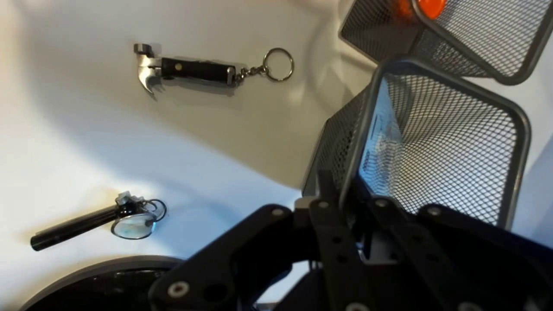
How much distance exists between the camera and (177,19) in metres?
0.231

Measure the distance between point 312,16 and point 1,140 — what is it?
242 mm

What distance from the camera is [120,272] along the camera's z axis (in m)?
0.231

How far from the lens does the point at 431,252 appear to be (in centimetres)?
9.1

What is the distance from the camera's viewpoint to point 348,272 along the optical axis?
3.23 inches

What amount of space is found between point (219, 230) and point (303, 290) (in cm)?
19.0

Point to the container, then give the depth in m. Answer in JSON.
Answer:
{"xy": [458, 142], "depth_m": 0.192}

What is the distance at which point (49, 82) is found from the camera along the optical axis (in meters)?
0.212

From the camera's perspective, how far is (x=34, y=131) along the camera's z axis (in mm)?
214

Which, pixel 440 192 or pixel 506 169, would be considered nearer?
pixel 506 169

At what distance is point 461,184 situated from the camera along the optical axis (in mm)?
191

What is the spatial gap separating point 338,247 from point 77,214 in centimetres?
21.2

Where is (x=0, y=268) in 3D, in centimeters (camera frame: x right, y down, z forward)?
(-19.2, 7.7, 21.9)

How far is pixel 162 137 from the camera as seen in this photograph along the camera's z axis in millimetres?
240

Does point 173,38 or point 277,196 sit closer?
point 173,38

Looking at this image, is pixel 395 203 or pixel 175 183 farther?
pixel 175 183

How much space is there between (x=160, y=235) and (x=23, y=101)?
5.13 inches

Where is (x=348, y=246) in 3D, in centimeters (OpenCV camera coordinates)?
(2.1, 2.7, 9.4)
